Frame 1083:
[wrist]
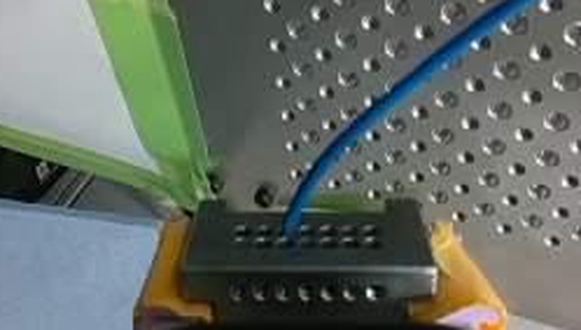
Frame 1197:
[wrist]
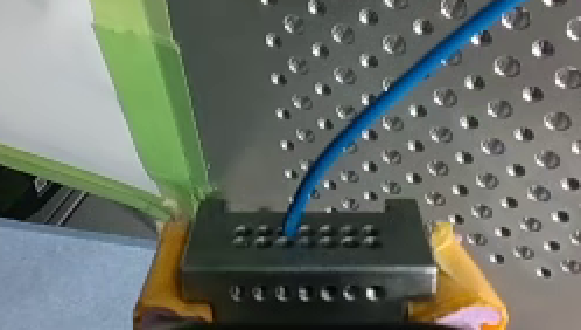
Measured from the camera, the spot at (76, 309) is 48.1 cm away.
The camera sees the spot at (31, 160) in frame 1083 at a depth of 92.1 cm.
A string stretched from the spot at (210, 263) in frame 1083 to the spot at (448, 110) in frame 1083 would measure 18.0 cm.
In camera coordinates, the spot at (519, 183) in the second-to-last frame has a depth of 29.0 cm.
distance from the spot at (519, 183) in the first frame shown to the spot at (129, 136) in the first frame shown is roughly 21.2 cm
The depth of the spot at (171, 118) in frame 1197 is 35.0 cm.
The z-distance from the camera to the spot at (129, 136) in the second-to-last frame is 39.3 cm.
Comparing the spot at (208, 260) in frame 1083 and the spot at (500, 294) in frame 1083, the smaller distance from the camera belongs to the spot at (208, 260) in frame 1083.
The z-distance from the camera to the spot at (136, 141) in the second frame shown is 38.0 cm.
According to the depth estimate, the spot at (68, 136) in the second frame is 41.1 cm from the camera.
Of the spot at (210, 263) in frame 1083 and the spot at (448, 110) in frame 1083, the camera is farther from the spot at (448, 110) in frame 1083.
